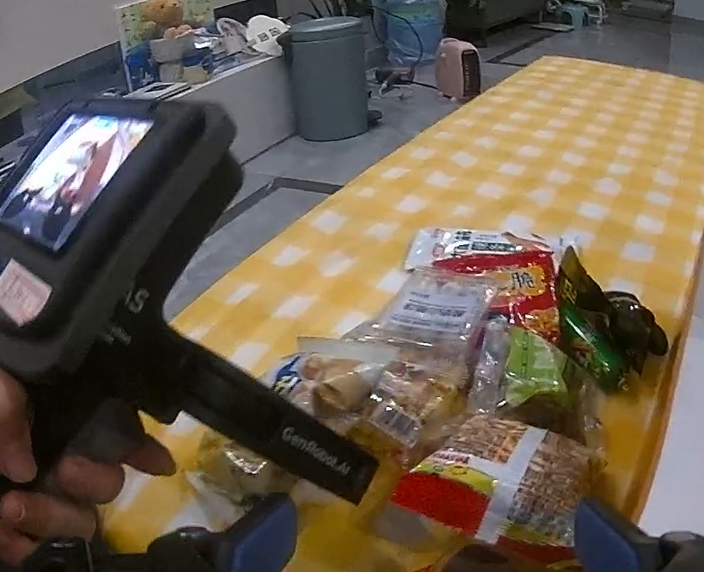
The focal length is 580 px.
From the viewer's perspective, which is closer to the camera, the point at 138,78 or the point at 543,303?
the point at 543,303

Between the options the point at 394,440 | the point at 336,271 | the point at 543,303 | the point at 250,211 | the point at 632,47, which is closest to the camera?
the point at 394,440

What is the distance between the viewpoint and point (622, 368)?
1.016 ft

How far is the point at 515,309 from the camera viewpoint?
0.347 metres

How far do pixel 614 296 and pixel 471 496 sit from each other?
0.193 m

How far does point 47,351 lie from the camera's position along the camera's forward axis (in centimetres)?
13.7

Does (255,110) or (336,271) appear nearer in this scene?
(336,271)

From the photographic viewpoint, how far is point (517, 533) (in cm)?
19.7

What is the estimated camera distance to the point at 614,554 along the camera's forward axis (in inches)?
3.64

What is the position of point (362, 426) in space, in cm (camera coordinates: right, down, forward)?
(0.5, 6.6, 26.9)

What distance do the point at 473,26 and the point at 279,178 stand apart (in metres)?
1.916

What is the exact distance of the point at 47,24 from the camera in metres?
1.378

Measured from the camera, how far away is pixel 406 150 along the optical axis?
66.3 centimetres

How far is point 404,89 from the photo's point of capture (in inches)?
91.29

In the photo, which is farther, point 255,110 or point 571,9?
point 571,9

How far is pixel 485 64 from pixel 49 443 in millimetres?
2812

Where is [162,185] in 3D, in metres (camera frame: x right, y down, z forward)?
(-0.052, -0.028, 0.153)

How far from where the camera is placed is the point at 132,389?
0.169 metres

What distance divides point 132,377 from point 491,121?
65.5cm

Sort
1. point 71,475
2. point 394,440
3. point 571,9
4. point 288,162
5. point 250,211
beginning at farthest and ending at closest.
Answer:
point 571,9 > point 288,162 > point 250,211 > point 394,440 > point 71,475

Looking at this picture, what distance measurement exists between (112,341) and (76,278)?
2.5 centimetres

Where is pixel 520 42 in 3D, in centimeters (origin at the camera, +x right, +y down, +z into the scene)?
(94.8, -148.3, 316.4)

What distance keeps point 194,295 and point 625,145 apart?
89.7cm
